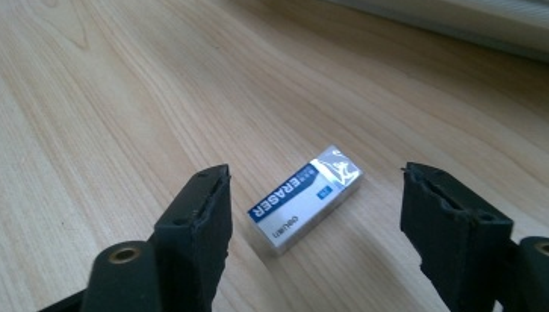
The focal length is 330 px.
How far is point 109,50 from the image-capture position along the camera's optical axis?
0.181 metres

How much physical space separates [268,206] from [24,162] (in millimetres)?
115

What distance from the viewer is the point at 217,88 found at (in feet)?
0.526

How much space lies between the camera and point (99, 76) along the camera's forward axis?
172 mm

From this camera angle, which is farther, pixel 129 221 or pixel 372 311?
pixel 129 221

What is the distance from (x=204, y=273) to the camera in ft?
0.233

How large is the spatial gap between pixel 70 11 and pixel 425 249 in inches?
9.00

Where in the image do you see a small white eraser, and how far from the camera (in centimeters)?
(303, 199), 11.5 centimeters

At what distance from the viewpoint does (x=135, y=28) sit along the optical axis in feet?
0.620

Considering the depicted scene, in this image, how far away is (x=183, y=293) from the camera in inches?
2.69

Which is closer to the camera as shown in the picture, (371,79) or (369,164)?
(369,164)

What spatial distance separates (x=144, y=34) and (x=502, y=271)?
0.630 ft

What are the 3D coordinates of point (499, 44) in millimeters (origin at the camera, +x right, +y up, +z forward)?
(107, 53, 151)

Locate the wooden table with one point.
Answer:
(83, 96)

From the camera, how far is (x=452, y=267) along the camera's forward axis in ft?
0.226

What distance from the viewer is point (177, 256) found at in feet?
0.218

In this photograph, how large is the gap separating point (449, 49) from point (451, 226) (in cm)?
12.2

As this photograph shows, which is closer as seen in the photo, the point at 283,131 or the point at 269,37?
the point at 283,131

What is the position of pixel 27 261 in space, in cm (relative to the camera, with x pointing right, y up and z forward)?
(-9.3, -4.0, 12.7)
